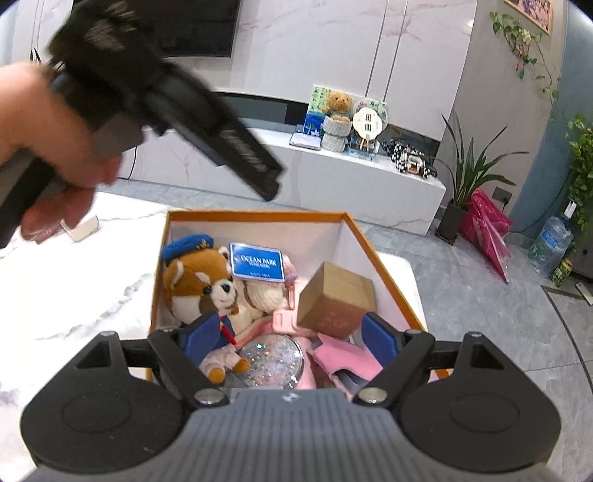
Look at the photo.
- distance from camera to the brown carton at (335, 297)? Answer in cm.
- 24.7 cm
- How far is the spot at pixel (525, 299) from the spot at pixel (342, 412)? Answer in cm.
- 171.5 cm
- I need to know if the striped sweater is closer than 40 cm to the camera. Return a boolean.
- striped sweater not visible
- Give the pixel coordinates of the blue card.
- (258, 265)
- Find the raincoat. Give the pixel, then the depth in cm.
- not in the image
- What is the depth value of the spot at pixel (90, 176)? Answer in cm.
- 11.2 cm
